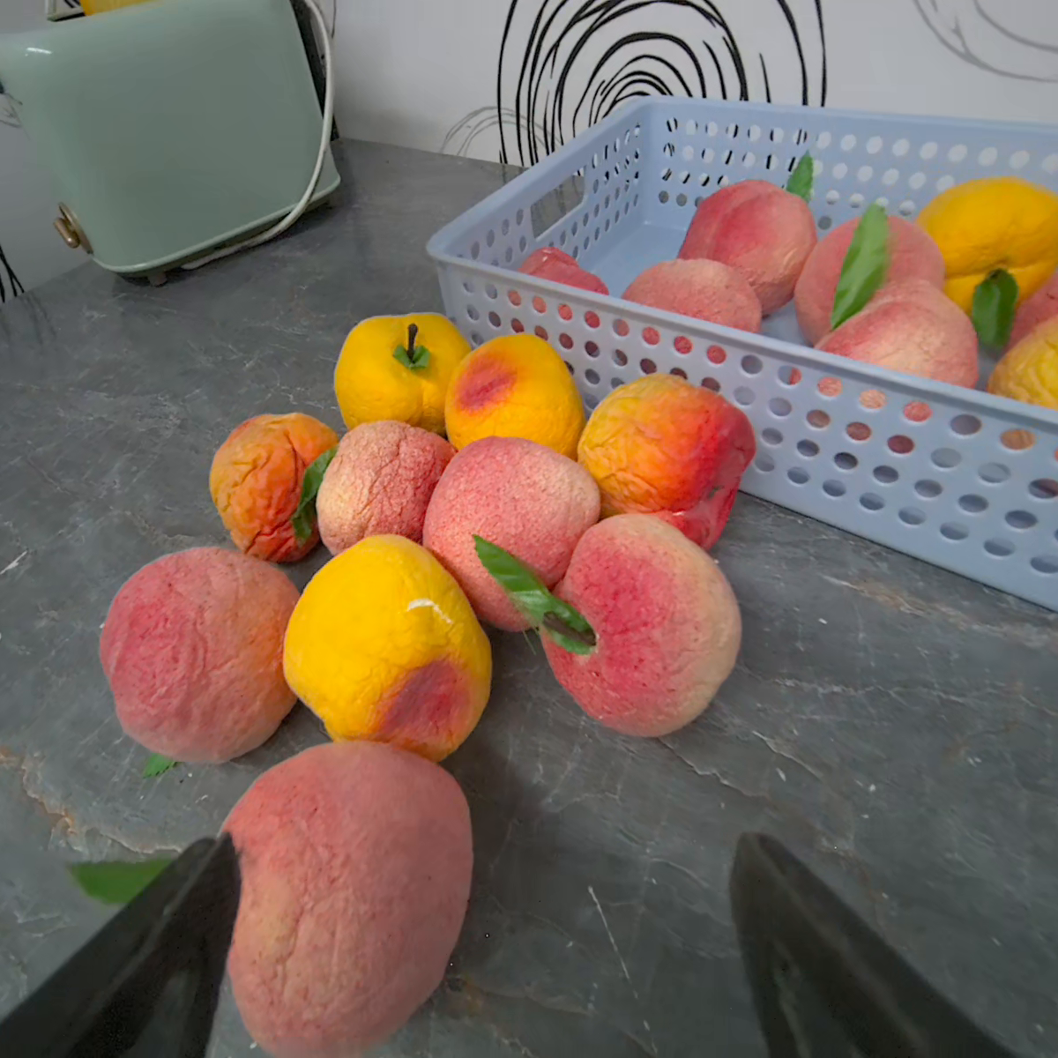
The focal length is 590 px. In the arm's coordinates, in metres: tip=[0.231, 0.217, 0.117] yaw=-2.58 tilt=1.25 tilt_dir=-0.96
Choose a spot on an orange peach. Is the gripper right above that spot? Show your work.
Orange peach: at (517, 494)
Where the gripper would land: (538, 996)
Gap right in the picture ~ 0.004 m
Gap up in the picture ~ 0.123 m
Picture right, in the arm's axes = (cos(yaw), sin(yaw)) = (cos(-2.58), sin(-2.58)) = (-0.846, -0.533)
Picture up, in the arm's axes = (-sin(yaw), cos(yaw)) = (0.533, -0.846)
Move = gap right * picture right + gap up * picture up = 0.004 * (-0.846, -0.533) + 0.123 * (0.533, -0.846) = (0.062, -0.106) m
Target = tip + move = (0.231, 0.217) + (0.062, -0.106) = (0.293, 0.111) m
Distance to move = sqrt(0.062**2 + (-0.106)**2) = 0.123 m
Lined up (within 0.02 m)? 0.123 >= 0.02, so no
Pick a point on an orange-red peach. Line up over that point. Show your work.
Orange-red peach: at (646, 585)
Where the gripper would land: (538, 996)
Gap right in the picture ~ 0.042 m
Gap up in the picture ~ 0.084 m
Picture right, in the arm's axes = (cos(yaw), sin(yaw)) = (cos(-2.58), sin(-2.58)) = (-0.846, -0.533)
Picture up, in the arm's axes = (-sin(yaw), cos(yaw)) = (0.533, -0.846)
Move = gap right * picture right + gap up * picture up = 0.042 * (-0.846, -0.533) + 0.084 * (0.533, -0.846) = (0.009, -0.093) m
Target = tip + move = (0.231, 0.217) + (0.009, -0.093) = (0.240, 0.124) m
Distance to move = sqrt(0.009**2 + (-0.093)**2) = 0.093 m
Lined up before moving (within 0.02 m)? 0.093 >= 0.02, so no
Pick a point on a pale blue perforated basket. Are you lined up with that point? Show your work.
Pale blue perforated basket: at (975, 487)
Where the gripper would land: (538, 996)
Gap right in the picture ~ 0.169 m
Gap up in the picture ~ 0.132 m
Picture right, in the arm's axes = (cos(yaw), sin(yaw)) = (cos(-2.58), sin(-2.58)) = (-0.846, -0.533)
Picture up, in the arm's axes = (-sin(yaw), cos(yaw)) = (0.533, -0.846)
Move = gap right * picture right + gap up * picture up = 0.169 * (-0.846, -0.533) + 0.132 * (0.533, -0.846) = (-0.073, -0.202) m
Target = tip + move = (0.231, 0.217) + (-0.073, -0.202) = (0.158, 0.015) m
Distance to move = sqrt((-0.073)**2 + (-0.202)**2) = 0.215 m
Lined up (within 0.02 m)? 0.215 >= 0.02, so no
